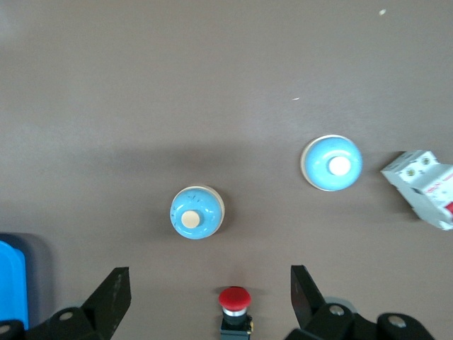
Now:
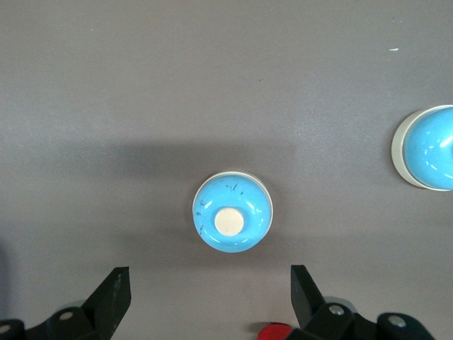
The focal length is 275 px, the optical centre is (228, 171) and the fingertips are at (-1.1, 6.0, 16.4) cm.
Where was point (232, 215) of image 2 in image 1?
[192, 215]
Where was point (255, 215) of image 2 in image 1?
[208, 214]
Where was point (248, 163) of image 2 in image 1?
[206, 179]
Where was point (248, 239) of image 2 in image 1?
[205, 229]
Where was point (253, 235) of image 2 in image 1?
[209, 227]
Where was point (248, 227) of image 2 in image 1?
[204, 222]
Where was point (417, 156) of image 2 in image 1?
[312, 168]
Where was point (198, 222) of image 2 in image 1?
[173, 220]
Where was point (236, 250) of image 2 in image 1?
[198, 237]
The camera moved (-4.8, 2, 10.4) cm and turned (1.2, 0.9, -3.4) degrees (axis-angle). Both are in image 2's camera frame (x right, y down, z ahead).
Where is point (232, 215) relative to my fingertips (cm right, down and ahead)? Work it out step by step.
In image 1: (192, 215)
Lens distortion: small
Corrected for the turn = (192, 215) rotated by (-1.2, -0.9, 3.4) degrees = (185, 219)
Disparity in x = 185 - 232 = -47 px
Pixels from centre = 185 - 228 = -43 px
Depth = (focal length · move right - pixels from centre · move ahead) / disparity = (275 · (-4.8) - (-43) · 10.4) / (-47) = (-1320 - (-447.2)) / (-47) = -872.8 / (-47) = 18.6 cm
Right of the camera = (x - centre x) · depth / focal length = (232 - 228) · 18.6 / 275 = 0.3 cm
Down from the camera = (y - centre y) · depth / focal length = (215 - 171) · 18.6 / 275 = 3.0 cm
Offset = (right, down, depth) - fingertips = (0.3, 3.0, 18.6) - (-1.1, 6.0, 16.4) = (1.4, -3.0, 2.2) cm
Between the fingers? no
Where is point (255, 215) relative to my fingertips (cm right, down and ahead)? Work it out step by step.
In image 1: (208, 214)
Lens distortion: small
Corrected for the turn = (208, 214) rotated by (-1.2, -0.9, 3.4) degrees = (201, 219)
Disparity in x = 201 - 255 = -54 px
Pixels from centre = 201 - 228 = -27 px
Depth = (focal length · move right - pixels from centre · move ahead) / disparity = (275 · (-4.8) - (-27) · 10.4) / (-54) = (-1320 - (-280.8)) / (-54) = -1039.2 / (-54) = 19.2 cm
Right of the camera = (x - centre x) · depth / focal length = (255 - 228) · 19.2 / 275 = 1.9 cm
Down from the camera = (y - centre y) · depth / focal length = (215 - 171) · 19.2 / 275 = 3.1 cm
Offset = (right, down, depth) - fingertips = (1.9, 3.1, 19.2) - (-1.1, 6.0, 16.4) = (3.0, -2.9, 2.8) cm
Between the fingers? no
